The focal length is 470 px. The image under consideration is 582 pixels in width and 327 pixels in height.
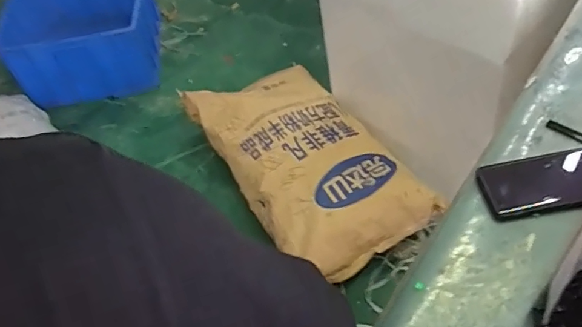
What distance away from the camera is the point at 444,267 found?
20.30 inches

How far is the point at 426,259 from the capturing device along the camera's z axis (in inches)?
20.66

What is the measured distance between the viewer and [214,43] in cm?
210.9

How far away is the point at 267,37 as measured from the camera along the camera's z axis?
2065 mm

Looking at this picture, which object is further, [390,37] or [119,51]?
[119,51]

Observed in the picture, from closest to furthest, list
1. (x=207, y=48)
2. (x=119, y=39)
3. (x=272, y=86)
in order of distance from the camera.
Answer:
(x=272, y=86) < (x=119, y=39) < (x=207, y=48)

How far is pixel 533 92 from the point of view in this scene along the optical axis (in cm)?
68.7

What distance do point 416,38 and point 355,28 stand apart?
0.184m

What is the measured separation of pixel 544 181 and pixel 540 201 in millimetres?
29

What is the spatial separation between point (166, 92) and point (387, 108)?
88.6 centimetres

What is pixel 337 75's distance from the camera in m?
1.518

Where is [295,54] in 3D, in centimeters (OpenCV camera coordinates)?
(1.9, -47.3, 205.6)

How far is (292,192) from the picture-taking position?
126.2 centimetres

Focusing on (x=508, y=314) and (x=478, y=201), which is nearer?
(x=508, y=314)

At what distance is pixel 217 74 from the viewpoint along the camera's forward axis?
2.098 meters

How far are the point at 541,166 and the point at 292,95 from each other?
1.000 meters

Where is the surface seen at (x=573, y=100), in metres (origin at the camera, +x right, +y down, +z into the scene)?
(0.403, -0.089, 0.660)

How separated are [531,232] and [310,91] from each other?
42.15 inches

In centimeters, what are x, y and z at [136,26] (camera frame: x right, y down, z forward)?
(-55.3, -49.3, 173.1)

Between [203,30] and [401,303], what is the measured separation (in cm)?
187.1

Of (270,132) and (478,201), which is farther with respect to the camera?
(270,132)

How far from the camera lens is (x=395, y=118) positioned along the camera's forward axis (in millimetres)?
1515

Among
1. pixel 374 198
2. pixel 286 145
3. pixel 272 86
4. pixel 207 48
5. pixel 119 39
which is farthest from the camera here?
pixel 207 48
